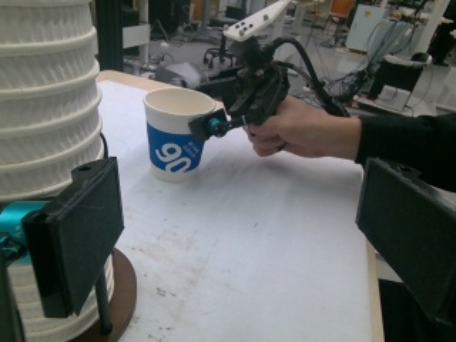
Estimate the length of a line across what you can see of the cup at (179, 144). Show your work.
Real size ≈ 11.0 cm
Edges: (179, 89), (179, 181)
Size in pixels = 181 - 89 = 92 px
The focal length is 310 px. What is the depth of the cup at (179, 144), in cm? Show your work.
Distance = focal length × real size / size in pixels = 310 × 11.0 / 92 = 37.1 cm
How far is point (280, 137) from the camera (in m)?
0.382
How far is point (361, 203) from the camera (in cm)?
9.7
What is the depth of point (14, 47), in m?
0.100
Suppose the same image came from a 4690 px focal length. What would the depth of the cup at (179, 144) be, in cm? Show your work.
Distance = focal length × real size / size in pixels = 4690 × 11.0 / 92 = 560.8 cm
